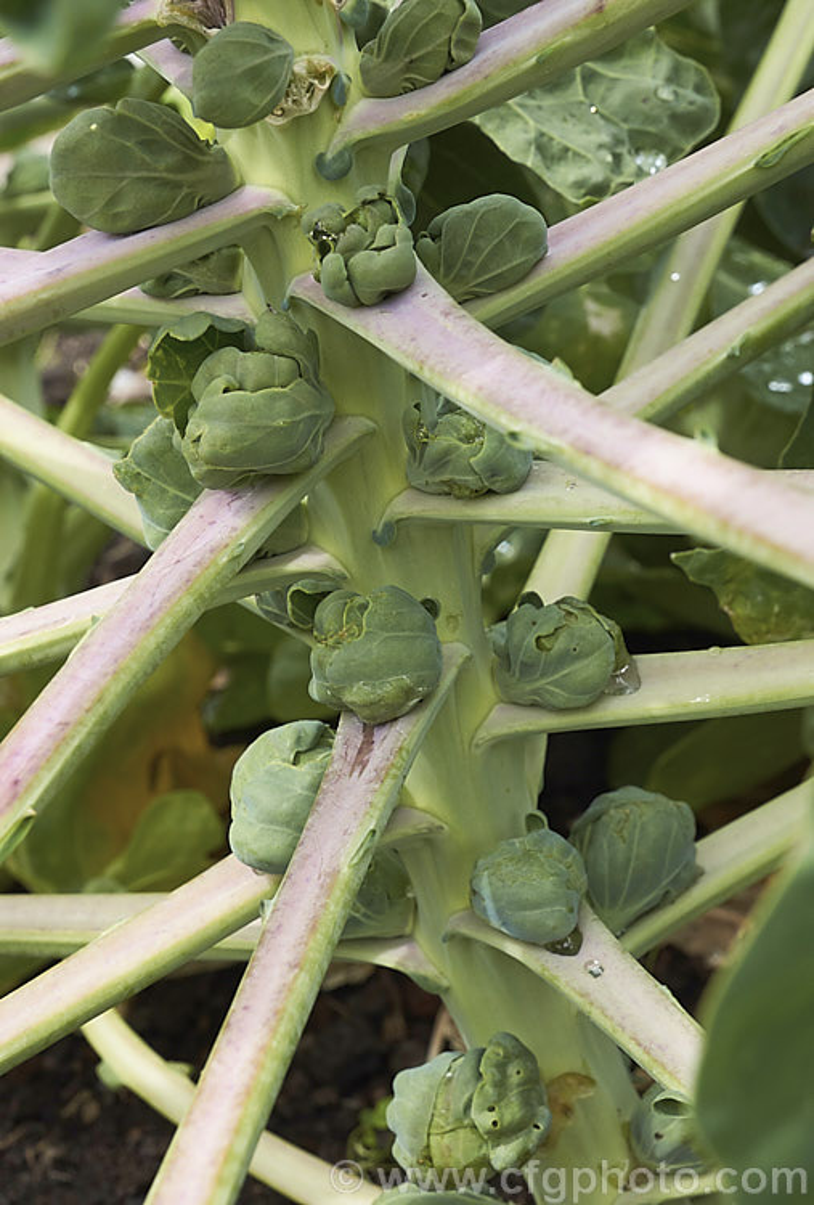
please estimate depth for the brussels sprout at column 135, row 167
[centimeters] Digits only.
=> 44.5
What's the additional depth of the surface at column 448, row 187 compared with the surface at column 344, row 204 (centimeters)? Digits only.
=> 13.3
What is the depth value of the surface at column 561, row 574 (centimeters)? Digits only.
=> 55.6
